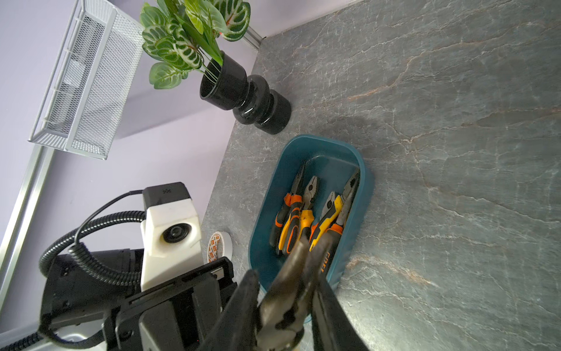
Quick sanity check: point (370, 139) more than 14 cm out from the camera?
Yes
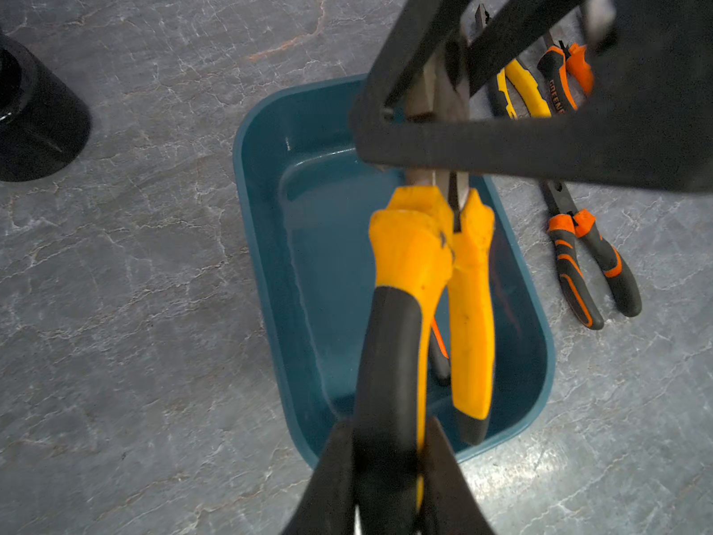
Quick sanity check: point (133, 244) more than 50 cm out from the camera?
No
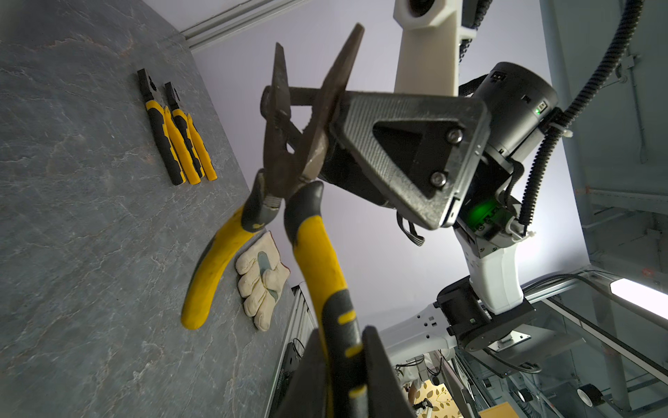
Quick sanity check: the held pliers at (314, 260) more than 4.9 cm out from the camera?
Yes
